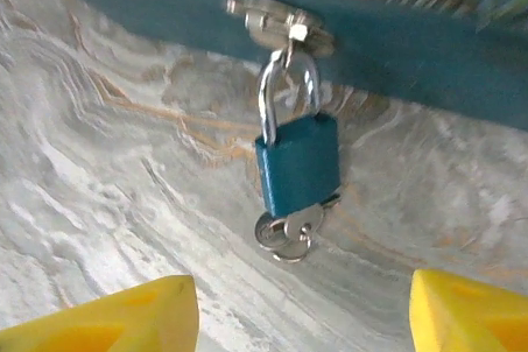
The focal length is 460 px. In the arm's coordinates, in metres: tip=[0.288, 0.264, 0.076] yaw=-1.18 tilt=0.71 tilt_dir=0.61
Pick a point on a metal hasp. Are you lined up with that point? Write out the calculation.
Metal hasp: pixel (274, 18)
Spot straight below the gripper: (335, 271)
Error right in the image ≈ -0.003 m
Error up in the image ≈ 0.054 m
Image right, in the arm's axes = (cos(yaw), sin(yaw)) = (cos(-1.18), sin(-1.18)) = (0.381, -0.925)
Image up, in the arm's axes = (-sin(yaw), cos(yaw)) = (0.925, 0.381)
Move = error right × image right + error up × image up = -0.003 × (0.381, -0.925) + 0.054 × (0.925, 0.381) = (0.049, 0.023) m
New position = tip + move = (0.288, 0.264) + (0.049, 0.023) = (0.337, 0.287) m
Distance to move = √(0.049² + 0.023²) = 0.054 m
Lined up (within 0.02 m)? 0.054 ≥ 0.02, so no
